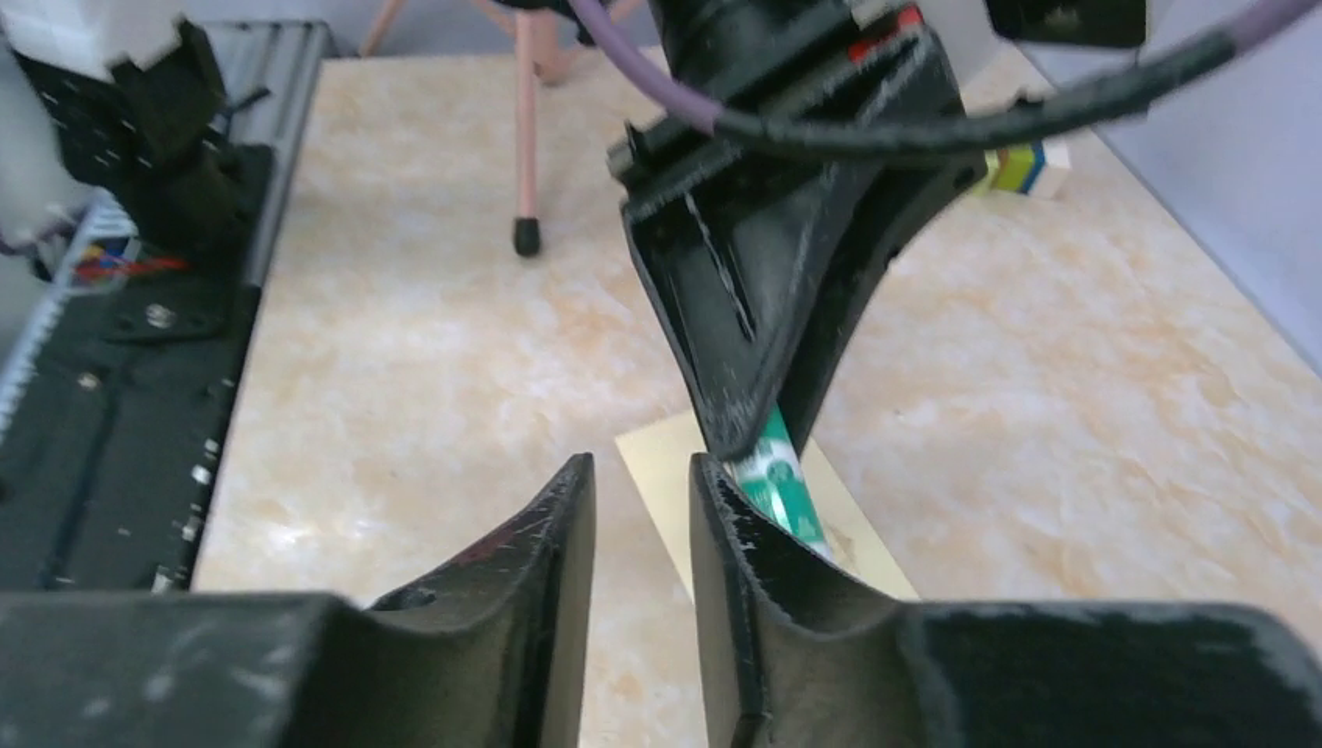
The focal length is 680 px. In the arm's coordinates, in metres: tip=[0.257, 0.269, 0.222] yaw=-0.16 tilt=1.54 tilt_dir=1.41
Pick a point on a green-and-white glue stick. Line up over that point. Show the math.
Green-and-white glue stick: pixel (769, 474)
Where the gripper would land: (613, 700)
Gap right in the image ≈ 0.037 m
Gap up in the image ≈ 0.017 m
Image right, in the arm's axes = (cos(yaw), sin(yaw)) = (cos(-0.16), sin(-0.16)) = (0.987, -0.159)
Image up, in the arm's axes = (-sin(yaw), cos(yaw)) = (0.159, 0.987)
Move = gap right · image right + gap up · image up = 0.037 · (0.987, -0.159) + 0.017 · (0.159, 0.987) = (0.039, 0.011) m
New position = tip + move = (0.257, 0.269) + (0.039, 0.011) = (0.296, 0.280) m
Distance to move = √(0.039² + 0.011²) = 0.041 m
Already lined up (within 0.02 m)? 0.041 ≥ 0.02, so no
